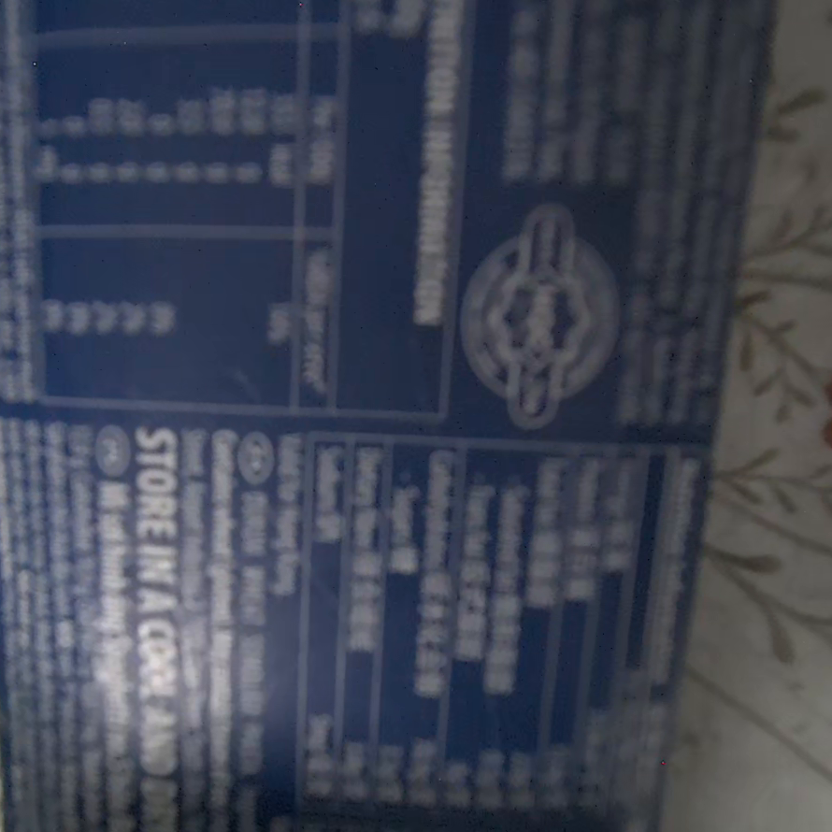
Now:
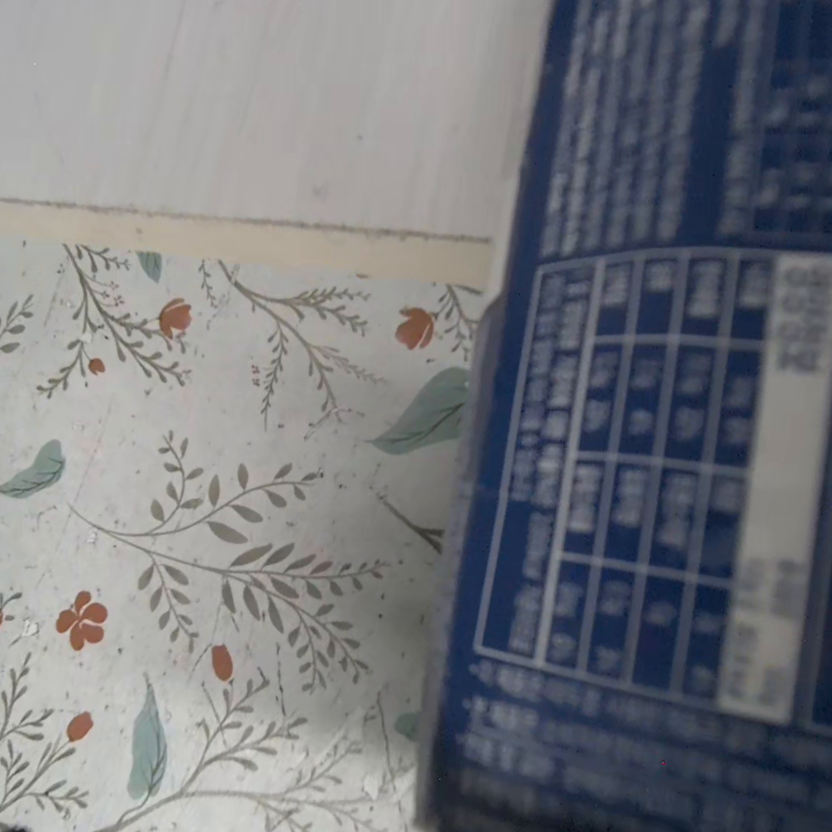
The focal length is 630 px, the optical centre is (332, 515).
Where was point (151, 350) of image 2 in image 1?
out of view
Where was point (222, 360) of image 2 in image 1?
out of view
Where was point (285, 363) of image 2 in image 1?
out of view
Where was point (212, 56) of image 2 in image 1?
out of view
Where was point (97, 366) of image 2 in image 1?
out of view
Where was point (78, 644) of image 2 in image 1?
out of view
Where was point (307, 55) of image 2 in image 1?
out of view
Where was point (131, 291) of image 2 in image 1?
out of view
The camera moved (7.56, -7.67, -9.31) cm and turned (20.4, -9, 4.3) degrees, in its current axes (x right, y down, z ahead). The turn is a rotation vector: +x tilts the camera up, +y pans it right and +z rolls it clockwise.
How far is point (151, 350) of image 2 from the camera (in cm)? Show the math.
Same point in image 1: out of view, so can't triangulate
Depth ≈ 20.2 cm
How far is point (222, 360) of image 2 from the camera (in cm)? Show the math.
Same point in image 1: out of view, so can't triangulate
Depth ≈ 19.5 cm
